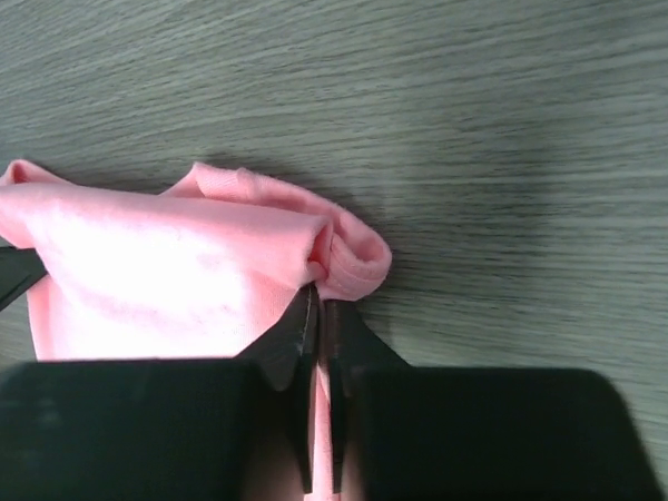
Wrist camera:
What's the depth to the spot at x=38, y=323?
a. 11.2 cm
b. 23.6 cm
b
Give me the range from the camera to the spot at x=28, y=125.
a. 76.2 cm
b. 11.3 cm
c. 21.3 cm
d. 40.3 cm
c
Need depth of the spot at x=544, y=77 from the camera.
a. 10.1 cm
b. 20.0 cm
a
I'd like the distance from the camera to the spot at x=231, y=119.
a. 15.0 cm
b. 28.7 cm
a
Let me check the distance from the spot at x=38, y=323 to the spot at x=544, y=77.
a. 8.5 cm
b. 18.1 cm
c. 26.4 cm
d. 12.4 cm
c
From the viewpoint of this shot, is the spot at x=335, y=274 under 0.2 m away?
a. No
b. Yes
b
